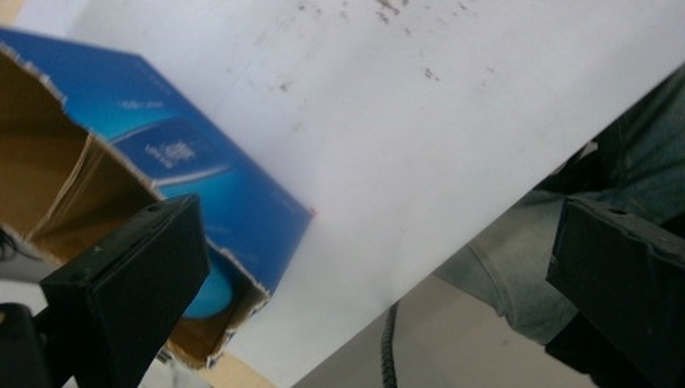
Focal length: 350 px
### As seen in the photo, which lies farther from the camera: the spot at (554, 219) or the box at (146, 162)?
the spot at (554, 219)

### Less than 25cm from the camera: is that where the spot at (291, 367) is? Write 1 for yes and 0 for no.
0

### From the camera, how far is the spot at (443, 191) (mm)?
~371mm

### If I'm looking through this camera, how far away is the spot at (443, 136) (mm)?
~355mm

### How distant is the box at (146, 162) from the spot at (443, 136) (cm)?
~26.6cm

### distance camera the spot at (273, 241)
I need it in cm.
~28.7cm

